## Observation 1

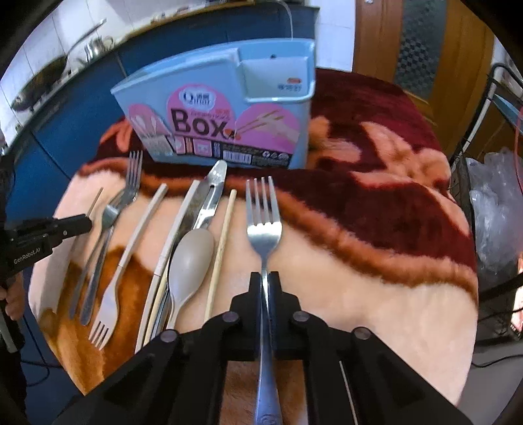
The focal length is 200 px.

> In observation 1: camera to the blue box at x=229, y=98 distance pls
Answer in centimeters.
11.9 cm
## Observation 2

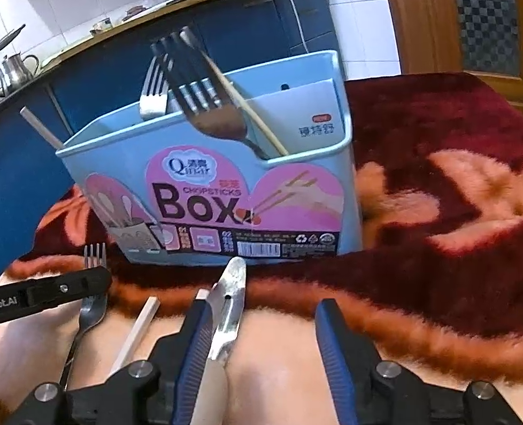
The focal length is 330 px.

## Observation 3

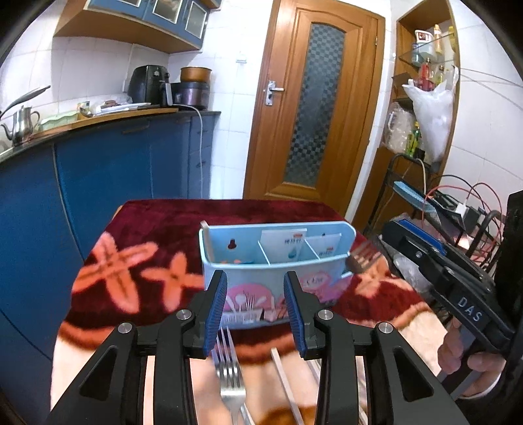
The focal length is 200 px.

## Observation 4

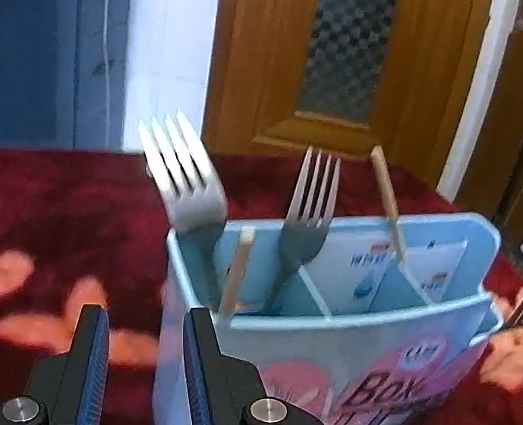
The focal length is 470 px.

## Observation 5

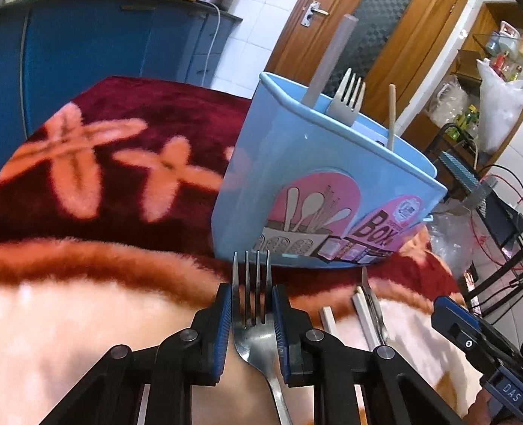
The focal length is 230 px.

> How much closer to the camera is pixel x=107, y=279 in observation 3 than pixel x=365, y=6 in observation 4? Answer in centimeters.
108.4 cm
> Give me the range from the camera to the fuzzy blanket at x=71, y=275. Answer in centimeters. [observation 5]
9.2 cm
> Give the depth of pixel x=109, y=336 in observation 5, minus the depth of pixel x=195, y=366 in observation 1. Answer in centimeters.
3.2 cm
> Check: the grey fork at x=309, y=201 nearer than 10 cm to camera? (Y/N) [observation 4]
N
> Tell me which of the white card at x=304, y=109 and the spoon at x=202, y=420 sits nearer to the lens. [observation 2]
The spoon
